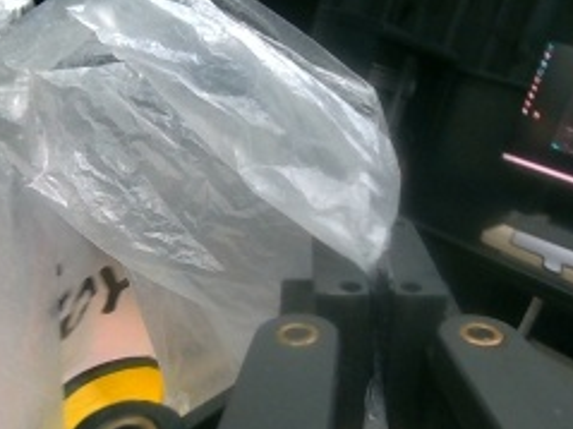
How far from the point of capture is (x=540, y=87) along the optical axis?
1.451 metres

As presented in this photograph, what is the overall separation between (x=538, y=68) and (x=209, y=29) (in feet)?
5.099

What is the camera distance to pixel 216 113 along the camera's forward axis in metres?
0.116

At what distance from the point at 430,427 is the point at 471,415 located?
2.0 centimetres

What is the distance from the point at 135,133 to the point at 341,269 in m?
0.063

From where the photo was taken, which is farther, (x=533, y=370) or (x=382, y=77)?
(x=382, y=77)

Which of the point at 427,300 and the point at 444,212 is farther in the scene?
the point at 444,212

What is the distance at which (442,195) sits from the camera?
197.4 centimetres

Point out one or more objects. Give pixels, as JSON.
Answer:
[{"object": "film", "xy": [204, 166]}]

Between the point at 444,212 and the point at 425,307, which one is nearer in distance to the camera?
the point at 425,307

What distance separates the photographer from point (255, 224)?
0.378 ft

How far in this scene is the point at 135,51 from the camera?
0.406ft

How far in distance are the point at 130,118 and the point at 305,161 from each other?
0.143 feet

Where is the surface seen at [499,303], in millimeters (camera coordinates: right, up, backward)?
(682, -283, -1614)

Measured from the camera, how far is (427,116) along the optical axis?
2.016 metres

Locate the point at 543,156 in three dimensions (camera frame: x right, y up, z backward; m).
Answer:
(0.738, 0.165, -1.462)

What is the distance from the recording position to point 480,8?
1.922 metres

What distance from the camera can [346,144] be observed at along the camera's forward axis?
0.112m
